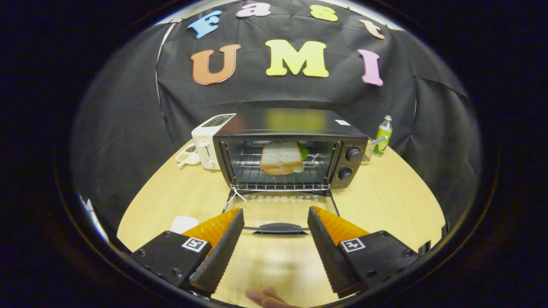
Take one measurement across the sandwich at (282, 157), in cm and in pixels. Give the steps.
Physical size ≈ 9.7 cm
Endpoints: (260, 160), (302, 156)
Size in pixels = √((302 − 260)² + (160 − 156)²) = 42 px
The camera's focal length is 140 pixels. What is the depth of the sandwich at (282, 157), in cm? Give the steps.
Distance = focal length × physical size ÷ size in pixels = 140 × 9.7 ÷ 42 = 32.3 cm
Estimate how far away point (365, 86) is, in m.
0.604
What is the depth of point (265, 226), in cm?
24.3
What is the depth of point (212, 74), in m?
0.586
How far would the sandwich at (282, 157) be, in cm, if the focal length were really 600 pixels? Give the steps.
Distance = focal length × physical size ÷ size in pixels = 600 × 9.7 ÷ 42 = 138.6 cm
